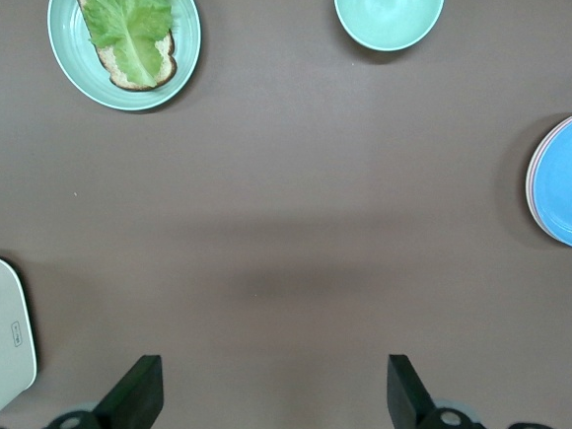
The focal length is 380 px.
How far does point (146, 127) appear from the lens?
55.2 centimetres

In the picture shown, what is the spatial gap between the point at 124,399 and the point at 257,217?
0.452m

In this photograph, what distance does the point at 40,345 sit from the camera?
24.65 inches

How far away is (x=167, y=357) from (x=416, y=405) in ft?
1.920

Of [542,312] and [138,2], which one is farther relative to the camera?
[542,312]

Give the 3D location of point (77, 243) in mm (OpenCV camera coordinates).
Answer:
(-317, 44, 590)

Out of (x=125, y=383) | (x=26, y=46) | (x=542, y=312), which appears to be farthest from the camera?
(x=542, y=312)

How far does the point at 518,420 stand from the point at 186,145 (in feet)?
2.266

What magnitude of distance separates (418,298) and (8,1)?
71.4cm

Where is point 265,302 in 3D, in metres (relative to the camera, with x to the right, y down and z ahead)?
(-0.031, 0.136, 0.594)

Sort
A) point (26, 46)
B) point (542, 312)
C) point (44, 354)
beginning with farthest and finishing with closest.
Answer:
point (44, 354)
point (542, 312)
point (26, 46)

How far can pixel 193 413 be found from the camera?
0.639m

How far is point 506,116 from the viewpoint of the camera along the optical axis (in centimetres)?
52.6

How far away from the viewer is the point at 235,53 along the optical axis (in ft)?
1.731

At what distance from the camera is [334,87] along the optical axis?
53.0cm

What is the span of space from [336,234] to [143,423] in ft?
1.490

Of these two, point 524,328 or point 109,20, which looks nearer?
point 109,20

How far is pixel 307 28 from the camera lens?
20.37 inches

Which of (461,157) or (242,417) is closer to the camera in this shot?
(461,157)

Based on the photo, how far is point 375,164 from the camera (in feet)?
1.792

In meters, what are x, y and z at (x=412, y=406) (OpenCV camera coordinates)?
(0.038, 0.058, 0.112)

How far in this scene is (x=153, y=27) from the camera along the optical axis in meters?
0.508

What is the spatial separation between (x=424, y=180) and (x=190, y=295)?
1.290ft
